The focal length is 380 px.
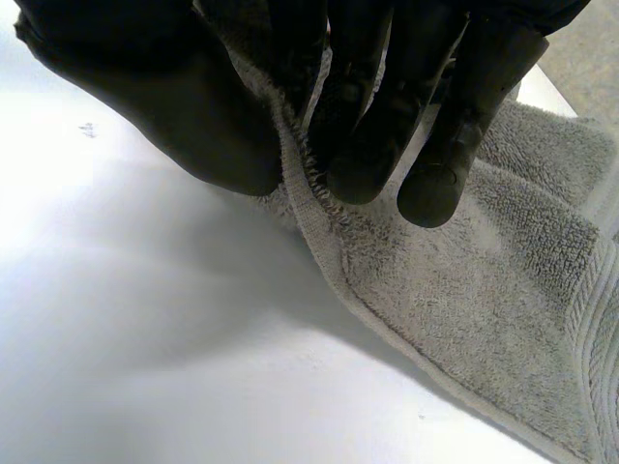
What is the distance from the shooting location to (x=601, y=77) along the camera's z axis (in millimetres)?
639

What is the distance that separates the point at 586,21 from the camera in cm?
66.8
